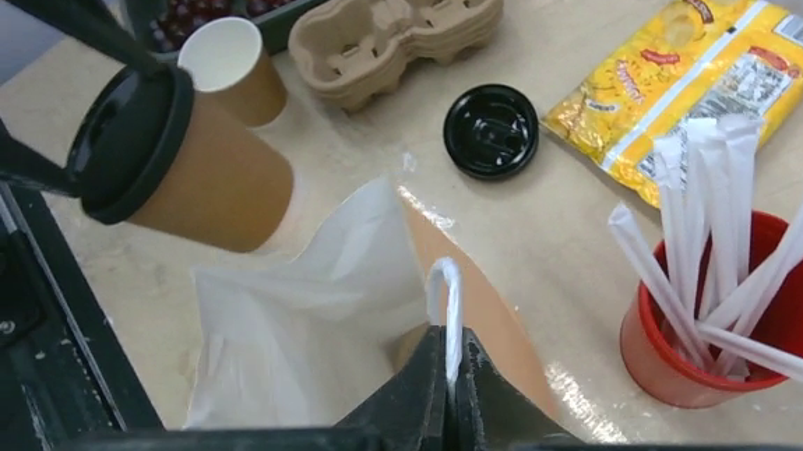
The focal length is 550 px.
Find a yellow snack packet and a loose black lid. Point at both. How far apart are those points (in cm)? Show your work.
Yellow snack packet: pixel (697, 60), depth: about 50.1 cm
Loose black lid: pixel (492, 133), depth: about 52.8 cm
Offset across the image: about 19.7 cm
Depth offset = 52.8 - 50.1 = 2.7 cm
Straight-line distance = sqrt(offset across the image^2 + depth offset^2) = sqrt(19.7^2 + 2.7^2) = 19.9 cm
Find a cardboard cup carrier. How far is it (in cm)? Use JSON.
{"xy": [407, 21], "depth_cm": 52.8}
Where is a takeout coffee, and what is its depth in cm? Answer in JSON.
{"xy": [175, 161], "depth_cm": 25.6}
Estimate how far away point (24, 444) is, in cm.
53.1
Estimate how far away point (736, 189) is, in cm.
30.4
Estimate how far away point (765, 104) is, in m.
0.472
